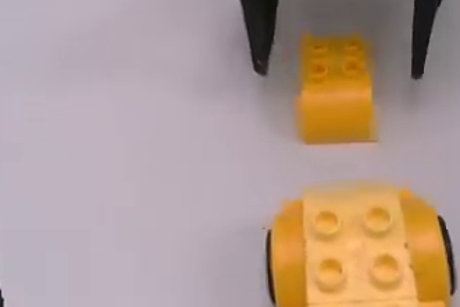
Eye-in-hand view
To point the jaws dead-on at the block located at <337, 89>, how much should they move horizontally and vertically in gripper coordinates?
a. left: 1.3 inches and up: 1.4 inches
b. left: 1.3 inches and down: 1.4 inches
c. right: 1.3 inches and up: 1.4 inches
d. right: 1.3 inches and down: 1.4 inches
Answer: d. right: 1.3 inches and down: 1.4 inches
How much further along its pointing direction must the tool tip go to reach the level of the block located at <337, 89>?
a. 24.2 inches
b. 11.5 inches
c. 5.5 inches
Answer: c. 5.5 inches
